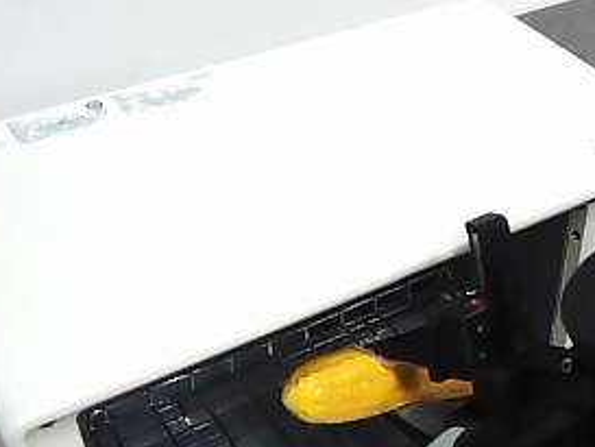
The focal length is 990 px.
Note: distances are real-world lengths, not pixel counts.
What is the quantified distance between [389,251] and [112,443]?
20.0cm

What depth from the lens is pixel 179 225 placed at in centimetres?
45.0

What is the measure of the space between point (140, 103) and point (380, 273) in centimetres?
19.1

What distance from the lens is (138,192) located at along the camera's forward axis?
0.473m

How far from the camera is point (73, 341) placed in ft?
1.286

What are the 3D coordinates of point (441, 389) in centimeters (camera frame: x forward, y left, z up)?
(48.5, -7.1, -8.2)

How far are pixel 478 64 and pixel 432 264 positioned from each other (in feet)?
0.555

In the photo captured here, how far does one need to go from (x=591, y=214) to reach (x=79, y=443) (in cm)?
25.4

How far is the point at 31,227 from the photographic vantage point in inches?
17.87

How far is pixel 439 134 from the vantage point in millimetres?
494

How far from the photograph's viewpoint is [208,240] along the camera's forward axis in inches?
17.28

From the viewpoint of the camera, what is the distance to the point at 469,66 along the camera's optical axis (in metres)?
0.547

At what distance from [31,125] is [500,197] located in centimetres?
23.8

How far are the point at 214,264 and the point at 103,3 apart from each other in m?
0.494

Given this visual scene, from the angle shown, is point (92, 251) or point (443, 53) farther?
point (443, 53)

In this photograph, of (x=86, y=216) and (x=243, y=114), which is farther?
(x=243, y=114)

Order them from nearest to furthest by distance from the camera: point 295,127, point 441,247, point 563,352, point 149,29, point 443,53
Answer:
point 563,352 → point 441,247 → point 295,127 → point 443,53 → point 149,29

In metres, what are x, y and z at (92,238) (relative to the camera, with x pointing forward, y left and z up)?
(0.446, 0.087, -0.007)

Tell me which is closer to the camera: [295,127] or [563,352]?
[563,352]

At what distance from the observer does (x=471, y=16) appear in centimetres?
59.4

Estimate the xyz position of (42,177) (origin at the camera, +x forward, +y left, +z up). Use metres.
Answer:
(0.487, 0.117, 0.020)

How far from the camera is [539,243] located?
49.8cm

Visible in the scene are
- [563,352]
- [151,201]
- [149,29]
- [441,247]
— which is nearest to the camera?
[563,352]
